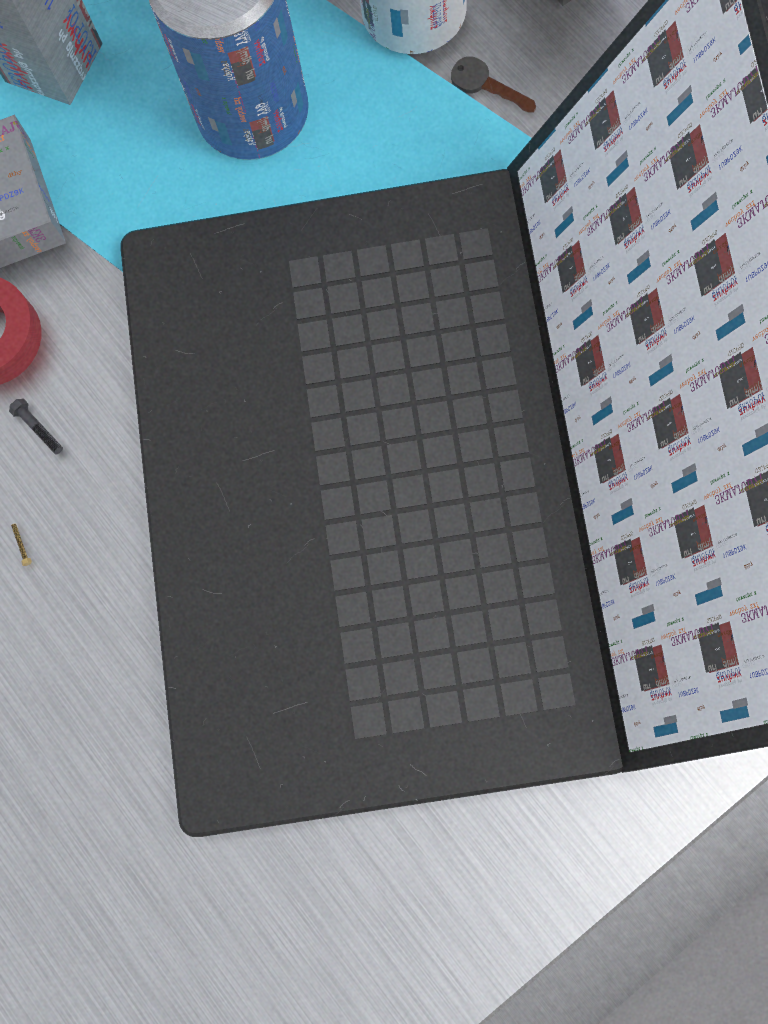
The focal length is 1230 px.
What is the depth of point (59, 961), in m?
0.614
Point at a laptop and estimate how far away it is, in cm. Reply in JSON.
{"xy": [472, 456], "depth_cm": 64.7}
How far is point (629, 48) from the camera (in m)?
0.576
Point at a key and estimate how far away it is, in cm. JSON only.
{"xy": [481, 79], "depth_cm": 71.3}
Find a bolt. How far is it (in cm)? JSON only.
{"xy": [21, 547], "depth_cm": 66.3}
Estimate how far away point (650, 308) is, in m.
0.568
